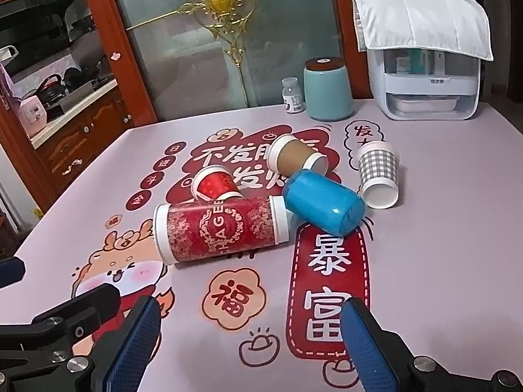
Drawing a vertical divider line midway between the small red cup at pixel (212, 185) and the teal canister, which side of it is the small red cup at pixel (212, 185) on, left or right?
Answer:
Left.
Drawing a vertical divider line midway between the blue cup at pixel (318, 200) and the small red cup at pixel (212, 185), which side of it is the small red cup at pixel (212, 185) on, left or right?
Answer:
Left.
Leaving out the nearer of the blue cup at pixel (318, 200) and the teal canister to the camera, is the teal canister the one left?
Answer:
Yes.
